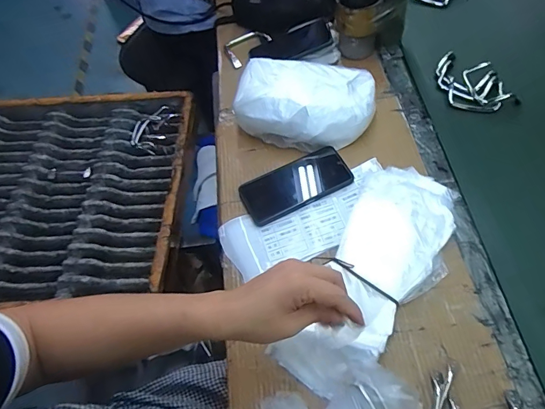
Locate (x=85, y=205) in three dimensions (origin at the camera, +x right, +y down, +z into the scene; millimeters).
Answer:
(-394, 2, 883)

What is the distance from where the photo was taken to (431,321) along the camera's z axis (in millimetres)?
484

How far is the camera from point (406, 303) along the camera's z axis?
0.49 m

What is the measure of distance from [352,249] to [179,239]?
1.618 ft

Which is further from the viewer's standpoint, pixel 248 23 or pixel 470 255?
pixel 248 23

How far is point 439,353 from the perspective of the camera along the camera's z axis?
1.520 feet

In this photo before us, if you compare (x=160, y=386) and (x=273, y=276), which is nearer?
(x=273, y=276)

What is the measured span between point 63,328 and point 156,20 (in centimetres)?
88.5

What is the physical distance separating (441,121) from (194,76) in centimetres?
71.1

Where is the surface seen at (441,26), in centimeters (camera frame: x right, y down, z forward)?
(33.8, -35.6, 77.3)

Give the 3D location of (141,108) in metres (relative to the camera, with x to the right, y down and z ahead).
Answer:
(-0.329, -0.245, 1.044)

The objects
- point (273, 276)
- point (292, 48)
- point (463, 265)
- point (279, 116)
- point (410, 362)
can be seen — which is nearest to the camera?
point (273, 276)

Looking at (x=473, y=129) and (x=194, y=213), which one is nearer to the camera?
(x=473, y=129)

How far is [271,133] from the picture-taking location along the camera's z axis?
2.104 ft

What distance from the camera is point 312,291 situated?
1.160 feet

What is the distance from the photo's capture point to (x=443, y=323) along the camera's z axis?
0.48m

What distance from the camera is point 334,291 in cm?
36.0

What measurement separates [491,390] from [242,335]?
300 millimetres

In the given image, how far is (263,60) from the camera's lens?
0.67 meters

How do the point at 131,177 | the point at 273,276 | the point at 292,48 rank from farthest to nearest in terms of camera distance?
the point at 131,177 > the point at 292,48 > the point at 273,276

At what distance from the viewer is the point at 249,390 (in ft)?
1.55

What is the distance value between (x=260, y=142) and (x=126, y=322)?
37.3 centimetres

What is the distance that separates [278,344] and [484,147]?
440 mm
